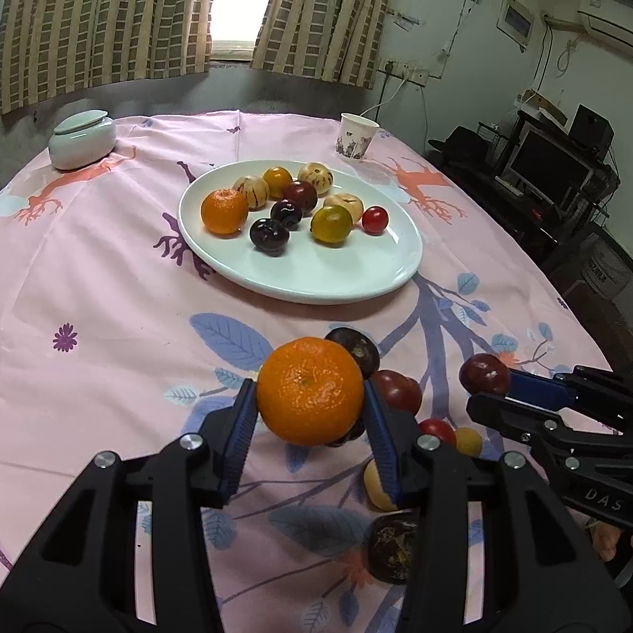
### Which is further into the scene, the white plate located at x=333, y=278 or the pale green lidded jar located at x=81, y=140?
the pale green lidded jar

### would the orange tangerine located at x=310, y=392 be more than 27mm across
yep

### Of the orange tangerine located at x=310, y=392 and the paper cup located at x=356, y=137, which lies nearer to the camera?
the orange tangerine

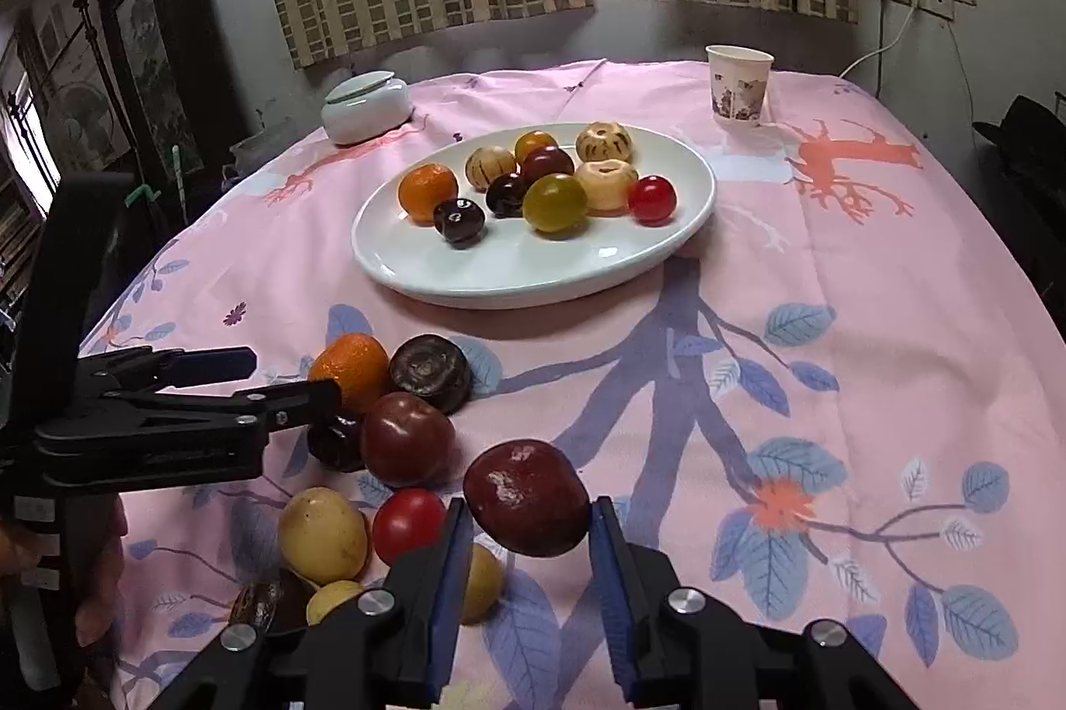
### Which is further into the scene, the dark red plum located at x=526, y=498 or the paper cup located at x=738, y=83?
the paper cup

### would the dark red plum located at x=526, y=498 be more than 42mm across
nope

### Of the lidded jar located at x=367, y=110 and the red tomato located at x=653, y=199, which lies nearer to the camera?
the red tomato

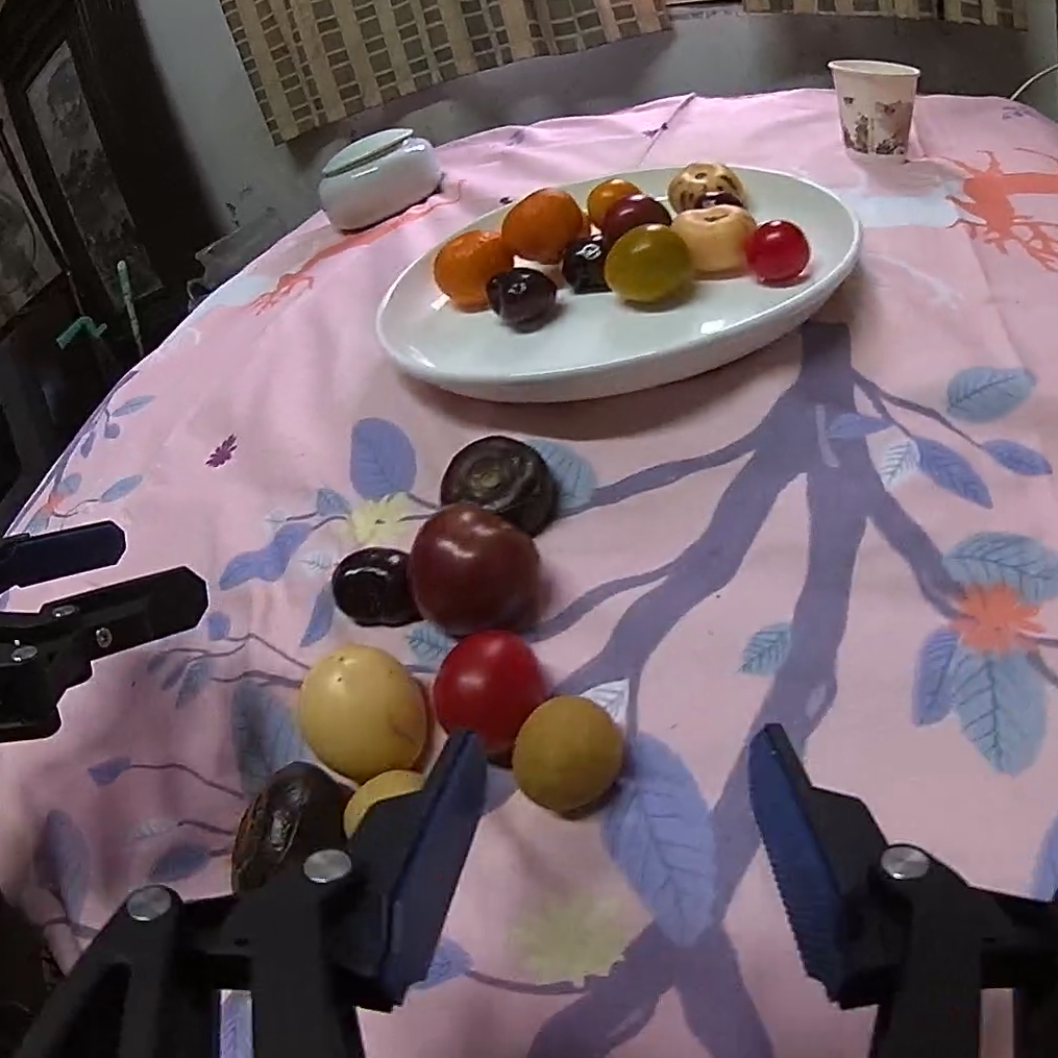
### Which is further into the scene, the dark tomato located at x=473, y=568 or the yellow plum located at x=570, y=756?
the dark tomato

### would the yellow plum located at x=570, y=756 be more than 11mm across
yep

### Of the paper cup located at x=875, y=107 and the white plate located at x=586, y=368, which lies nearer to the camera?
the white plate

